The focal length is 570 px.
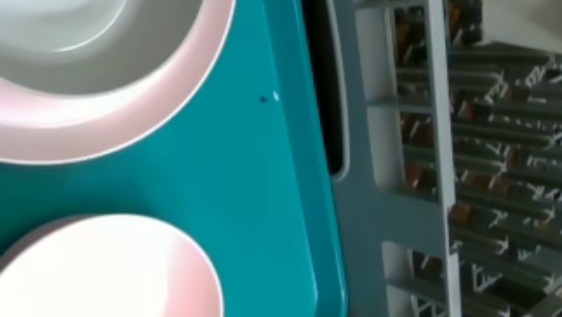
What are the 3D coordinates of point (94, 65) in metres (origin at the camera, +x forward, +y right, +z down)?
(0.262, -0.085, -0.042)

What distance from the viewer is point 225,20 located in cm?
29.2

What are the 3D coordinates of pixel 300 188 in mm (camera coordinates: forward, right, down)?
(365, 12, 20)

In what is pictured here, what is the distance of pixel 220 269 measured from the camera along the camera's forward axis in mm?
340

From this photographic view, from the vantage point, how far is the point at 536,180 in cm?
43.7

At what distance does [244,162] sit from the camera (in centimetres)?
33.8

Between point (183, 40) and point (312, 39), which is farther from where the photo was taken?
point (312, 39)

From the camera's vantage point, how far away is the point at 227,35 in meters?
0.318

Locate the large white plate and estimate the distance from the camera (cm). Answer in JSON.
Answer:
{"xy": [58, 140], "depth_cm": 26.1}

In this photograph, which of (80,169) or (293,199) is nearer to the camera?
(80,169)

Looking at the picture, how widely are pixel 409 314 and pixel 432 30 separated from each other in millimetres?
179

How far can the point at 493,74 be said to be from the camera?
0.428m

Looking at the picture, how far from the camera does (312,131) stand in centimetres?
34.7

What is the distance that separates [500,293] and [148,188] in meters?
0.328

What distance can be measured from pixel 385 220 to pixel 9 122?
207mm

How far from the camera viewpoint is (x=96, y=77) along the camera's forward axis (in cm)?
25.4

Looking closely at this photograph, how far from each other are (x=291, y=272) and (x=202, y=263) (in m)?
0.109

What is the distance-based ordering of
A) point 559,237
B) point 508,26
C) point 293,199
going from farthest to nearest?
point 559,237 → point 293,199 → point 508,26
